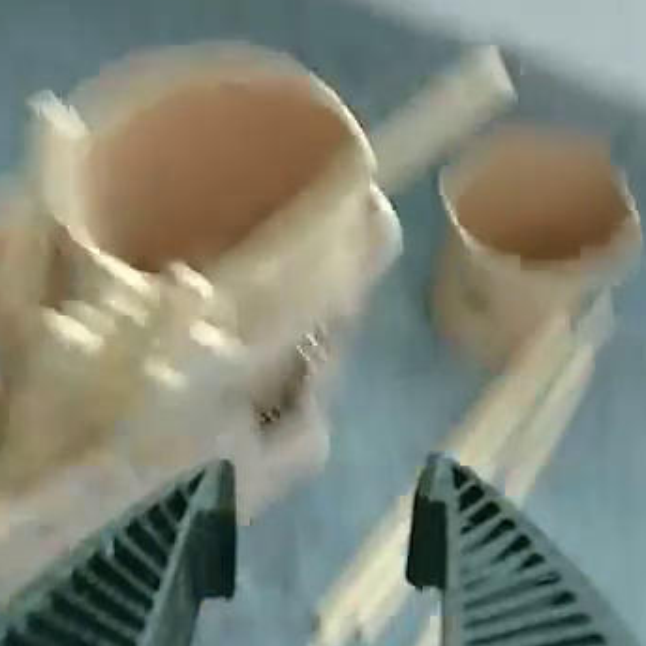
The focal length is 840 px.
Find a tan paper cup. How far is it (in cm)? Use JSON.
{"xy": [545, 235], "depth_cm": 39.0}
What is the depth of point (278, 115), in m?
0.228
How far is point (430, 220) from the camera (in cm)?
42.1
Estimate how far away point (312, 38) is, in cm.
49.0
